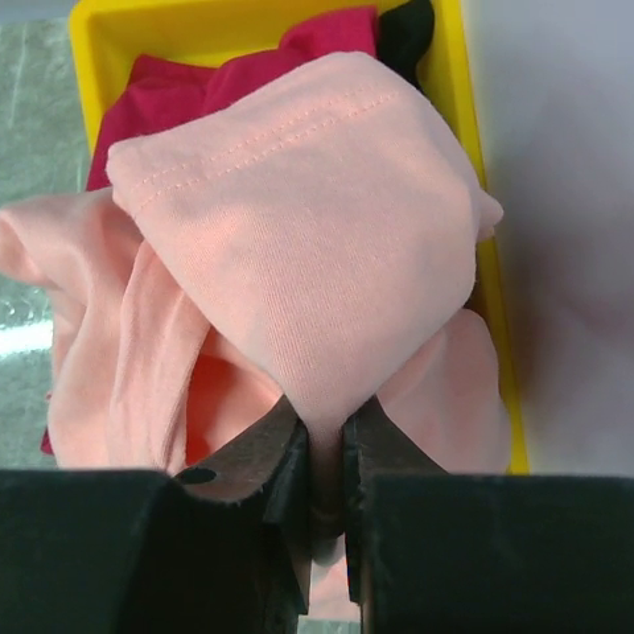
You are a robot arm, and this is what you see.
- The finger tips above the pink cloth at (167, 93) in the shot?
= no
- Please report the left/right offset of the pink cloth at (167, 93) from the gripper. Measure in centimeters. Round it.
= 11 to the left
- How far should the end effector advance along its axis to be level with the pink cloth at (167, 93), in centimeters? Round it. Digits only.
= 23
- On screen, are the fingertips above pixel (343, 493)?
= yes
